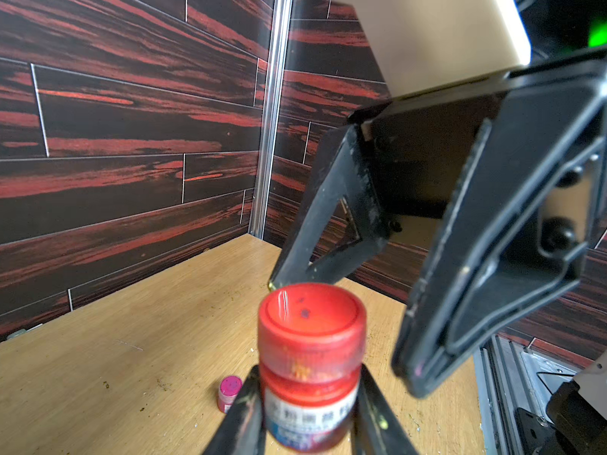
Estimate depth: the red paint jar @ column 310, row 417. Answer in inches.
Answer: 3 inches.
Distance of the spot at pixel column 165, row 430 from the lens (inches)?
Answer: 13 inches.
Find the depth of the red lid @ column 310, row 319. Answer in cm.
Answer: 7 centimeters.
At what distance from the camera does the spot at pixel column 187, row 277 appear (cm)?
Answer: 60 centimeters.
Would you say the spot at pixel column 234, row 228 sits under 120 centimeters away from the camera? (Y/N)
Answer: Y.
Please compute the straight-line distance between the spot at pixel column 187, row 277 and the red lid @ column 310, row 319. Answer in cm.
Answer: 60 centimeters.
